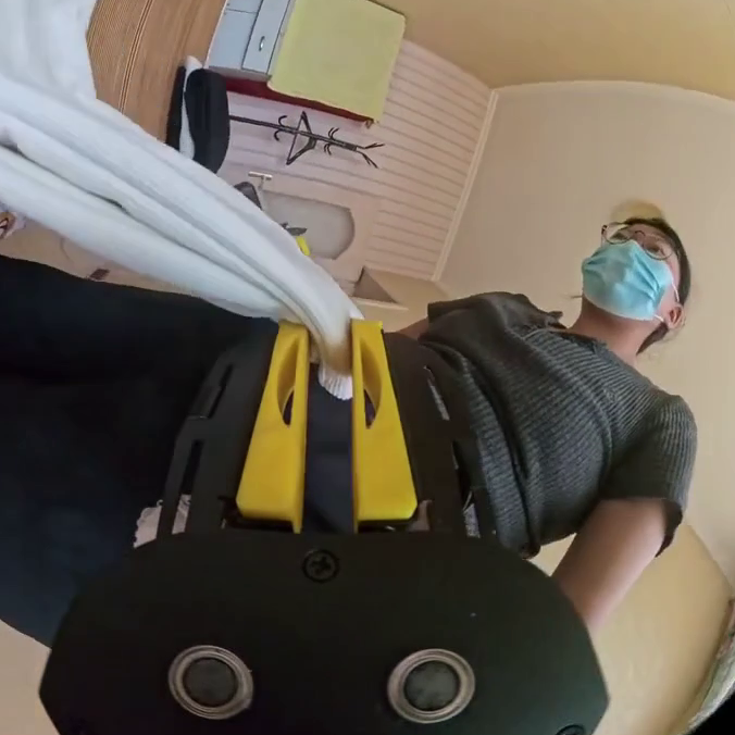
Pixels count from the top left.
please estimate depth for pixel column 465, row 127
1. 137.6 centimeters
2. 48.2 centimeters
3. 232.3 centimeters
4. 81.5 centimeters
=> 3
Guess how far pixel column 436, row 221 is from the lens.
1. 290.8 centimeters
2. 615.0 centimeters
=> 1
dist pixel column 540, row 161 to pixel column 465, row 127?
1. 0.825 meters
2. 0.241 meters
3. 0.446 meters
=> 1
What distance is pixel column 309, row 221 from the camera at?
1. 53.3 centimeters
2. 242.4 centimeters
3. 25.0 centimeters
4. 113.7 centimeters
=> 2
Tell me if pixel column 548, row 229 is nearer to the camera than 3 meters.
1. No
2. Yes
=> 2
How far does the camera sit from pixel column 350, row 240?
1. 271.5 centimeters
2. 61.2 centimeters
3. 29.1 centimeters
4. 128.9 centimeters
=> 1
